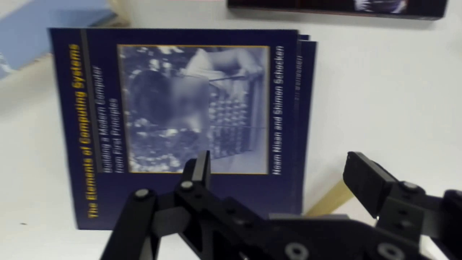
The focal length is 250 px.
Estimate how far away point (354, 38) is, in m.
0.28
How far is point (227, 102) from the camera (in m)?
0.23
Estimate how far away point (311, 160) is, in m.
0.30
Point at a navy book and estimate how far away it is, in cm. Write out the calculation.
Location: (174, 93)
Opposite edges: (64, 128), (307, 128)
Size in pixels = 307 − 64 = 243 px
True size ≈ 23.8 cm
Depth = focal length × true size / size in pixels = 250 × 23.8 / 243 = 24.5 cm
